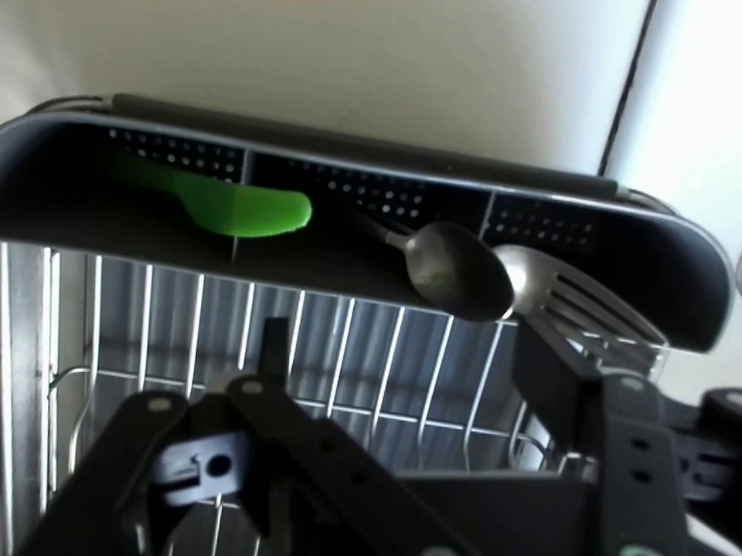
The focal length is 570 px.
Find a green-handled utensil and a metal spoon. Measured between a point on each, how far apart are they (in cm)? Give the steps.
Green-handled utensil: pixel (239, 211), depth: about 21.7 cm
Metal spoon: pixel (456, 271), depth: about 22.9 cm
Gap across the image: about 8.9 cm
Depth gap = 22.9 - 21.7 = 1.2 cm
Straight-line distance = sqrt(gap across the image^2 + depth gap^2) = sqrt(8.9^2 + 1.2^2) = 9.0 cm
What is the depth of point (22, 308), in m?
0.288
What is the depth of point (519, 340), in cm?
16.4
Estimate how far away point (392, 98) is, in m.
0.346
